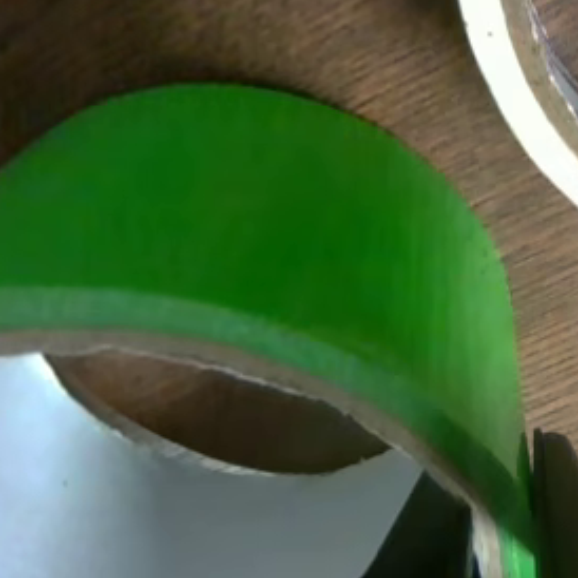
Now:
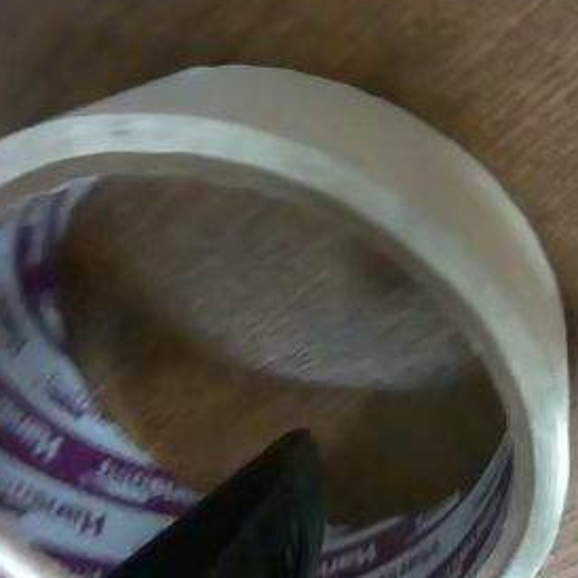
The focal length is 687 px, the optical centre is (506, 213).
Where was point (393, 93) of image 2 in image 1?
out of view
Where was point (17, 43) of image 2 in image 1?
out of view
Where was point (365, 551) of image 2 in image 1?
out of view
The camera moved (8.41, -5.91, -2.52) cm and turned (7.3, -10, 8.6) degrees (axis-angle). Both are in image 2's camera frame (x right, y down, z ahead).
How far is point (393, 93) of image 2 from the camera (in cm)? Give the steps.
In image 1: out of view, so can't triangulate
Depth ≈ 9.4 cm
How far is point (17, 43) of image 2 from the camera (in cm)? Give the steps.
In image 1: out of view, so can't triangulate
Depth ≈ 9.6 cm
